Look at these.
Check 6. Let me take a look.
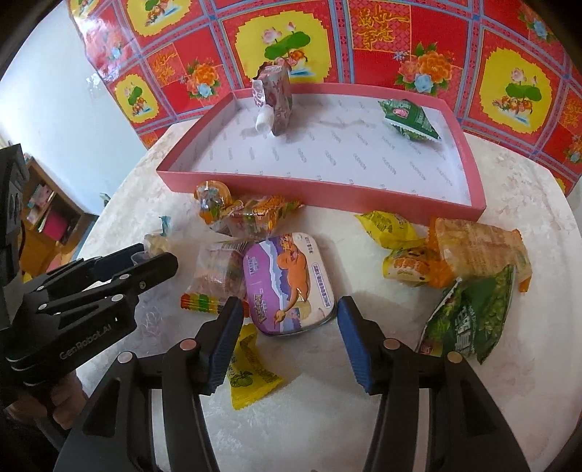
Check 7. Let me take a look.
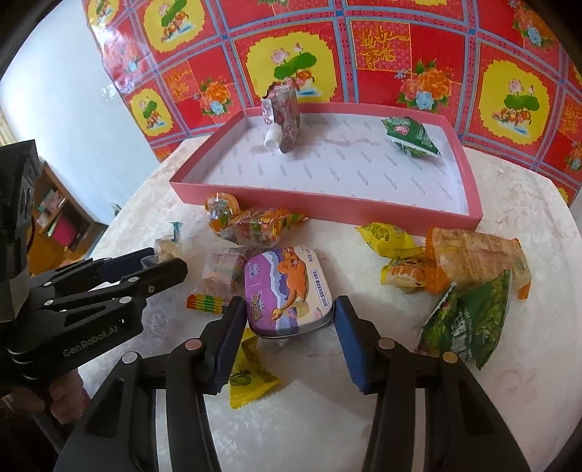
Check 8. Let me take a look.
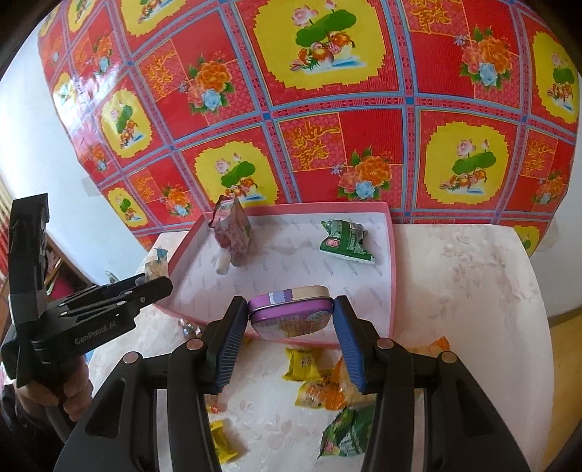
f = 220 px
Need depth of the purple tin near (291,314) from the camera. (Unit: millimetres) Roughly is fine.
110 mm
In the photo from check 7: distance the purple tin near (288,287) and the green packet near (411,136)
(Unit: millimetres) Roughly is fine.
176 mm
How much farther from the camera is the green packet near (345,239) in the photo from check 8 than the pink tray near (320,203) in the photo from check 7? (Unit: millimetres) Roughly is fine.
64 mm
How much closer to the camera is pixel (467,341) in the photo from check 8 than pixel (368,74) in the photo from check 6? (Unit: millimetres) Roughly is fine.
48 mm
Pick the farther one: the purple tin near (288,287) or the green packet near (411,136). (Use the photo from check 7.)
the green packet
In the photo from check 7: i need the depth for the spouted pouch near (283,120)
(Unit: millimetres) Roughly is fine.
207 mm
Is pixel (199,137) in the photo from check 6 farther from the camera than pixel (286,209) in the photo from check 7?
yes
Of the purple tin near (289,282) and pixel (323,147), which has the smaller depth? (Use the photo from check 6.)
the purple tin near (289,282)
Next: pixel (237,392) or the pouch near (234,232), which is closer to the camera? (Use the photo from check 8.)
pixel (237,392)
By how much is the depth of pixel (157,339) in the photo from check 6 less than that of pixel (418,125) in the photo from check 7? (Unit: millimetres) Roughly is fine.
33 mm
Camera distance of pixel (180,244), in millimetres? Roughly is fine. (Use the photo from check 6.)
172 mm
